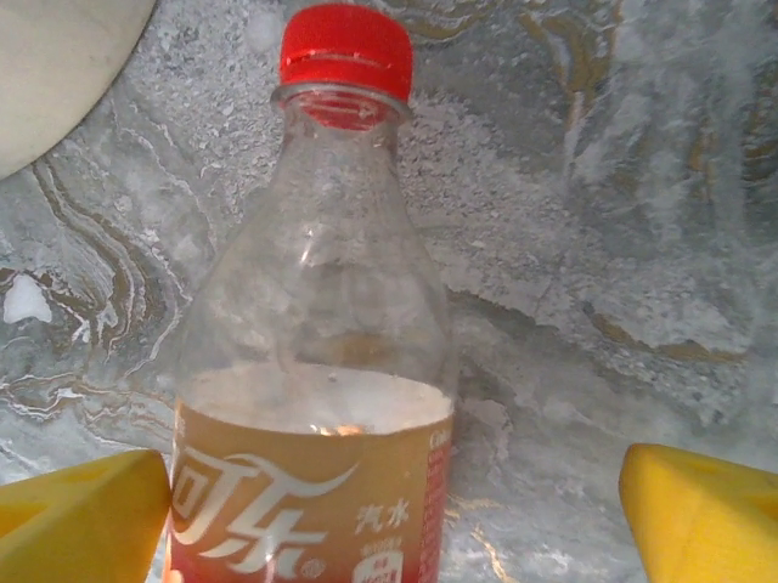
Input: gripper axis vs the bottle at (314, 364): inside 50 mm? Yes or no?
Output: Yes.
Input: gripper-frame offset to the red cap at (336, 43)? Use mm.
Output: 12 mm left, 77 mm up, 43 mm forward.
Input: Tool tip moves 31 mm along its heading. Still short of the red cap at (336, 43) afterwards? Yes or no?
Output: Yes.
